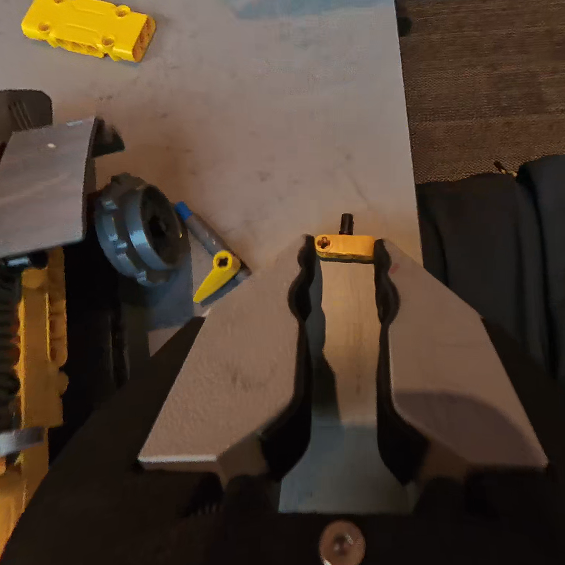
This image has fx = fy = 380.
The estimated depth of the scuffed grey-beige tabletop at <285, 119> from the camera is 0.172 m.
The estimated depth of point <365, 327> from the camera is 0.145 m.
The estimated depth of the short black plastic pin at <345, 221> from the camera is 0.150 m.
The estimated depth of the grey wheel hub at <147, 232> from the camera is 0.134 m.
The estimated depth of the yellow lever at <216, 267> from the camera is 0.146 m.
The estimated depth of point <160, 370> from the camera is 0.086 m.
